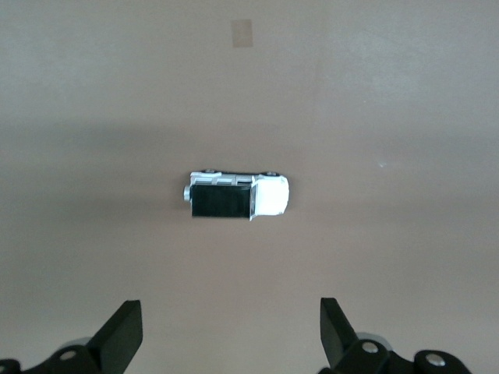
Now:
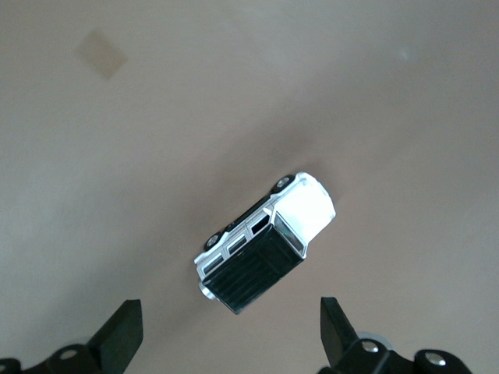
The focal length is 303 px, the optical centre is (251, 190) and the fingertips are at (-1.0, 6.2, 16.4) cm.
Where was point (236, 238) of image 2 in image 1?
[225, 179]
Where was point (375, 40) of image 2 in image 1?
[374, 146]
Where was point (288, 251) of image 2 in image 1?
[246, 207]
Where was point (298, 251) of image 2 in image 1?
[250, 212]
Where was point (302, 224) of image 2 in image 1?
[262, 201]
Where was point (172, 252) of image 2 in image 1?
[180, 160]
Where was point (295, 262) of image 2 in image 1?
[244, 216]
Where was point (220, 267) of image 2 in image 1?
[207, 186]
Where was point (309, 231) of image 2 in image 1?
[262, 208]
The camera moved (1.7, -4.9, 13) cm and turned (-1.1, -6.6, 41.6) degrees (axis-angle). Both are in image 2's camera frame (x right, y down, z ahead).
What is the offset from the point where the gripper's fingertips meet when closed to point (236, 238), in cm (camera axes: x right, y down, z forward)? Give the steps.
Same point in image 1: (225, 179)
Lens distortion: small
Without the rotation = (225, 179) rotated by (1.1, 6.6, -41.6) degrees = (254, 182)
Shift in y = 182 - 238 = -56 px
Pixels from centre = 182 - 190 = -8 px
Depth = (focal length × move down - pixels from centre × move ahead) / shift = (303 × (-4.9) - (-8) × 13) / (-56) = (-1484.7 - (-104)) / (-56) = -1380.7 / (-56) = 24.7 cm
Right of the camera = (x - centre x) × depth / focal length = (236 - 251) × 24.7 / 303 = -1.2 cm
Down from the camera = (y - centre y) × depth / focal length = (238 - 190) × 24.7 / 303 = 3.9 cm
From the fingertips = (right, down, depth) - fingertips = (-1.2, 3.9, 24.7) - (-1.0, 6.2, 16.4) = (-0.2, -2.3, 8.3) cm
Would the fingertips close on that exact spot? no
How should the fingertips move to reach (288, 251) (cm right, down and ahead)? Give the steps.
Same point in image 1: (246, 207)
Lens distortion: small
Without the rotation = (246, 207) rotated by (1.1, 6.6, -41.6) degrees = (289, 189)
Shift in y = 189 - 251 = -62 px
Pixels from centre = 189 - 190 = -1 px
Depth = (focal length × move down - pixels from centre × move ahead) / shift = (303 × (-4.9) - (-1) × 13) / (-62) = (-1484.7 - (-13)) / (-62) = -1471.7 / (-62) = 23.7 cm
Right of the camera = (x - centre x) × depth / focal length = (288 - 251) × 23.7 / 303 = 2.9 cm
Down from the camera = (y - centre y) × depth / focal length = (251 - 190) × 23.7 / 303 = 4.8 cm
From the fingertips = (right, down, depth) - fingertips = (2.9, 4.8, 23.7) - (-1.0, 6.2, 16.4) = (3.9, -1.4, 7.3) cm
Would the fingertips close on that exact spot? no
